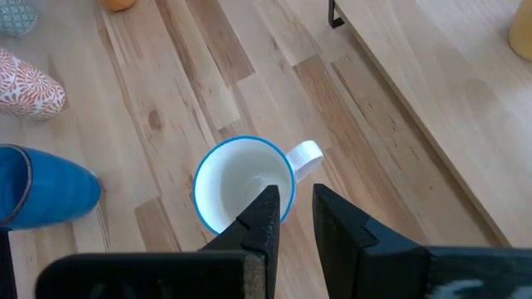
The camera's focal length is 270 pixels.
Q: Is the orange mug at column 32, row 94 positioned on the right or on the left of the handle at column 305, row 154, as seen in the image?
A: Left
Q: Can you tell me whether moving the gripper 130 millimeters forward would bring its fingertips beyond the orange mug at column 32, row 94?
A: No
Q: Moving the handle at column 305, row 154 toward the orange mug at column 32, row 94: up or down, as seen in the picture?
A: Up
